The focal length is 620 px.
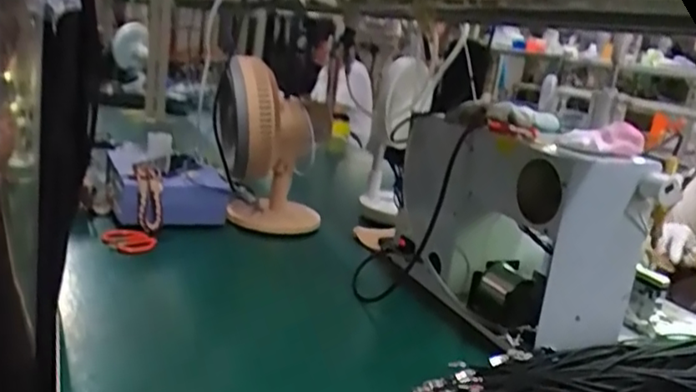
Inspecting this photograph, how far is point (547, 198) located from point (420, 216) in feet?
0.87

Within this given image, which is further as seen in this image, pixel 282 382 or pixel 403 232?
pixel 282 382

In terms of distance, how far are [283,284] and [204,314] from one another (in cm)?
15.1

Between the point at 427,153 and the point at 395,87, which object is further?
the point at 395,87

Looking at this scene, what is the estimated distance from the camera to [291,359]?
1.20 m

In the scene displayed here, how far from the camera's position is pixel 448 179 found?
2.917 ft

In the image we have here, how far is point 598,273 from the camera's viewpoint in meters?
0.80

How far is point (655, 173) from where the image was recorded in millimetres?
769

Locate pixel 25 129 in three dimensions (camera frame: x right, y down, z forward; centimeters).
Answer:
(-63.9, -13.1, 123.0)

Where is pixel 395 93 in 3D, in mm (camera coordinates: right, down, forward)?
(94, -203, 1235)

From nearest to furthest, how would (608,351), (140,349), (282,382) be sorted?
(608,351) → (140,349) → (282,382)

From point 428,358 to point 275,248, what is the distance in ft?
1.15

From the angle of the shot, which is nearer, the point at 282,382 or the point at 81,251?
the point at 81,251

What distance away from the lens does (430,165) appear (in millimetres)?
1018

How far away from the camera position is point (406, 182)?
1036 mm

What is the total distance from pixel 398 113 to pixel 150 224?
1.624 feet

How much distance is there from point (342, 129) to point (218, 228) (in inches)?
51.63

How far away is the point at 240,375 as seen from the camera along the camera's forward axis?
1171 mm

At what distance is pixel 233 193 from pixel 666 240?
2.594ft

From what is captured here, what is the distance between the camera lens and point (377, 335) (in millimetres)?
1191

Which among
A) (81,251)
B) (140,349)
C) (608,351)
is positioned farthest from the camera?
(140,349)

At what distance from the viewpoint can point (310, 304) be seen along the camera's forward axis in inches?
46.15

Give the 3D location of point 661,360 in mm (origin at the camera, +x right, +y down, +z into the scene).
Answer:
(373, 196, 739)
